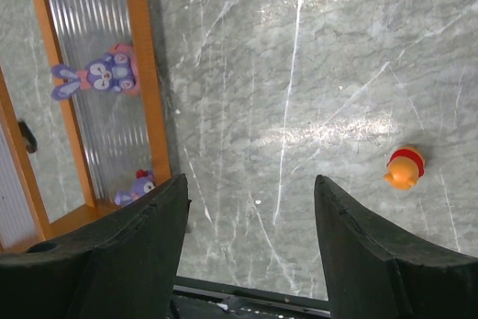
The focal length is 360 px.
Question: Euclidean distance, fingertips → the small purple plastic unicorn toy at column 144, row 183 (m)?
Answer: around 0.331 metres

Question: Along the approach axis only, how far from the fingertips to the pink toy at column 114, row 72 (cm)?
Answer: around 23.8 centimetres

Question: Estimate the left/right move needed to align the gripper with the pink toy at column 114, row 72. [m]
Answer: left by 0.166 metres

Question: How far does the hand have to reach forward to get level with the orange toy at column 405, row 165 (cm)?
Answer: around 8.5 centimetres

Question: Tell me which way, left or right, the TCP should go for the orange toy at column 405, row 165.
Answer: right

